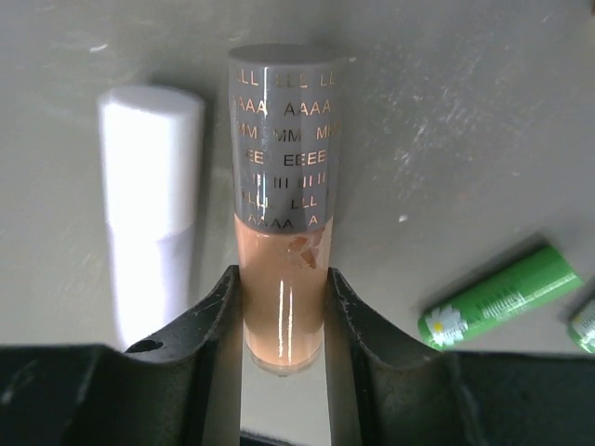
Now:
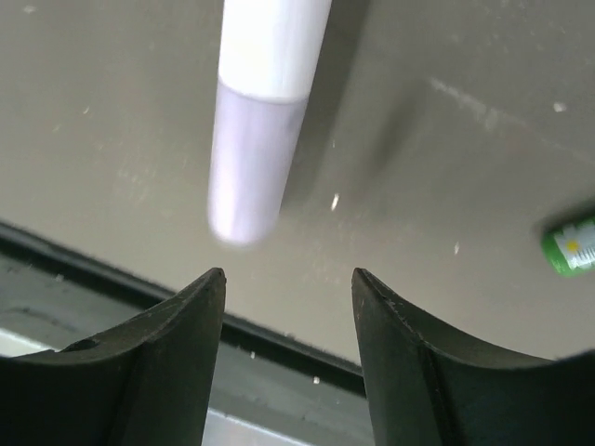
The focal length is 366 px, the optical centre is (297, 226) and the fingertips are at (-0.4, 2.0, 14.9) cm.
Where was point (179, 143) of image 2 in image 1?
[92, 254]
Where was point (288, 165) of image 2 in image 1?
[184, 278]
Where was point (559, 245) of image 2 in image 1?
[428, 325]
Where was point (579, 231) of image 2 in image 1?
[441, 313]
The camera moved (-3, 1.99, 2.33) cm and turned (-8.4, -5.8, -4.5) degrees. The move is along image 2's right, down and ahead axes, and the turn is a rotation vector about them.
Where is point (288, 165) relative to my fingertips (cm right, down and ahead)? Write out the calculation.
Match in image 1: (184, 278)
Lens distortion: small
With the camera's turn undone = (184, 278) rotated by (8.4, 5.8, 4.5) degrees = (223, 216)
Shift in x = 223 - 288 = -65 px
Pixels from centre = 223 - 297 = -74 px
Depth = (focal length * move right - pixels from centre * move ahead) / shift = (366 * (-3) - (-74) * 2.33) / (-65) = (-1098 - (-172.42)) / (-65) = -925.58 / (-65) = 14.2 cm
Right of the camera = (x - centre x) * depth / focal length = (288 - 297) * 14.2 / 366 = -0.3 cm
Down from the camera = (y - centre y) * depth / focal length = (165 - 226) * 14.2 / 366 = -2.4 cm
From the fingertips = (right, down, depth) - fingertips = (-0.3, -2.4, 14.2) - (-0.4, 2.0, 14.9) = (0.1, -4.4, -0.7) cm
If I closed now, would that point be between the fingertips? no
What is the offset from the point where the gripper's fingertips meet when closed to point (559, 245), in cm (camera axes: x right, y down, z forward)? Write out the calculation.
Match in image 1: (428, 325)
Lens distortion: small
With the camera's turn undone = (428, 325) rotated by (8.4, 5.8, 4.5) degrees = (460, 283)
Shift in x = 460 - 559 = -99 px
Pixels from centre = 460 - 297 = 163 px
Depth = (focal length * move right - pixels from centre * move ahead) / shift = (366 * (-3) - 163 * 2.33) / (-99) = (-1098 - 379.79) / (-99) = -1477.79 / (-99) = 14.9 cm
Right of the camera = (x - centre x) * depth / focal length = (559 - 297) * 14.9 / 366 = 10.7 cm
Down from the camera = (y - centre y) * depth / focal length = (245 - 226) * 14.9 / 366 = 0.8 cm
From the fingertips = (right, down, depth) - fingertips = (10.7, 0.8, 14.9) - (-0.4, 2.0, 14.9) = (11.1, -1.2, 0.0) cm
If I closed now, would that point be between the fingertips? no
